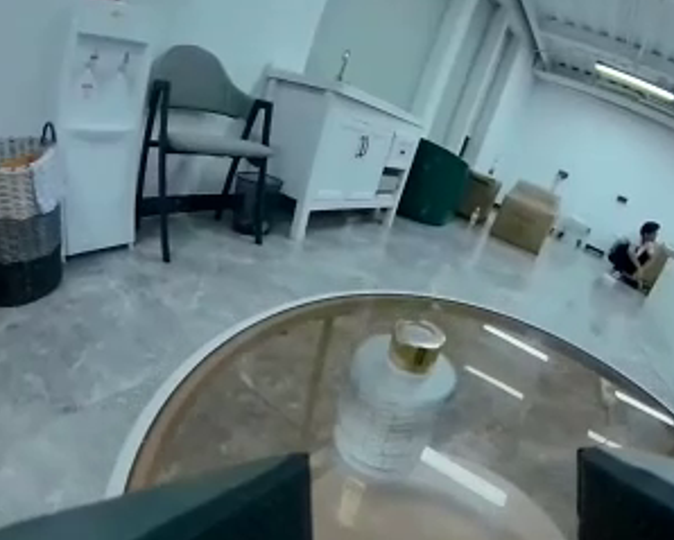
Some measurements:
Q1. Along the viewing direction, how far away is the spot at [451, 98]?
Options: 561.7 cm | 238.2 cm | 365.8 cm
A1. 365.8 cm

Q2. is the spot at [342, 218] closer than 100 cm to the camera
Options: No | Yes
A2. No

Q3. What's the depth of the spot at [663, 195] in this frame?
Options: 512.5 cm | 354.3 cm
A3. 354.3 cm

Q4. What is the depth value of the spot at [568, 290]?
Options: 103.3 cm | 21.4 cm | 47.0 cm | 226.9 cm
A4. 226.9 cm

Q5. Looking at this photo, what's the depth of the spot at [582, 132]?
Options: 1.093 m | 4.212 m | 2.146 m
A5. 4.212 m

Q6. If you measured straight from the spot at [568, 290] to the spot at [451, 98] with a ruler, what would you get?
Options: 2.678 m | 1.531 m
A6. 2.678 m

